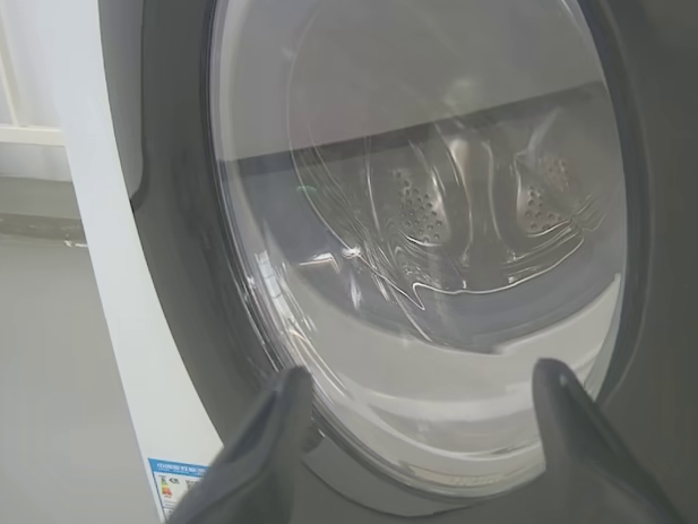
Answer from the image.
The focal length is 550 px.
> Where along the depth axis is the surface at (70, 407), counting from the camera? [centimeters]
Looks like 89.6cm.
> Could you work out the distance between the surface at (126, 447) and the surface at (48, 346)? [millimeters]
Close to 353mm.
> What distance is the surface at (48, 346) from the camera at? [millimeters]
Approximately 1058mm.
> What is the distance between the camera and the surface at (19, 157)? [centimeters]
Roughly 163.5cm.
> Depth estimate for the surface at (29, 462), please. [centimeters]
78.7cm, roughly.
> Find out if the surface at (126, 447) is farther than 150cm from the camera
no
